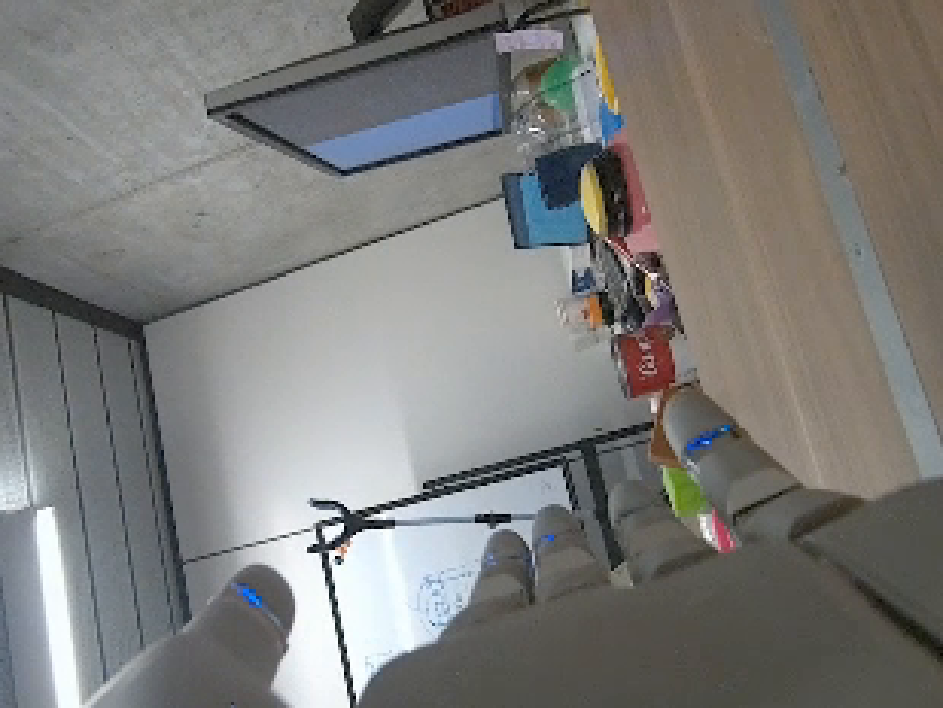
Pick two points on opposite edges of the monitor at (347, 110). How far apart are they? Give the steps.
Physical span ~ 35.1 cm
Edge pixels: (253, 136), (505, 67)
Span in pixels = sqrt((505 - 253)**2 + (136 - 67)**2) = 261 px
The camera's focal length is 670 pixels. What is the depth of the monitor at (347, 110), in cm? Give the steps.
Distance from the camera = focal length * physical span / span in pixels = 670 * 35.1 / 261 = 90.1 cm
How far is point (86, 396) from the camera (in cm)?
228.2
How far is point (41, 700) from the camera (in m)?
1.725
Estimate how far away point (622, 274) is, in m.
0.937
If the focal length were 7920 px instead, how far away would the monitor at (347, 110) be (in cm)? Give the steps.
Distance from the camera = focal length * physical span / span in pixels = 7920 * 35.1 / 261 = 1065.1 cm
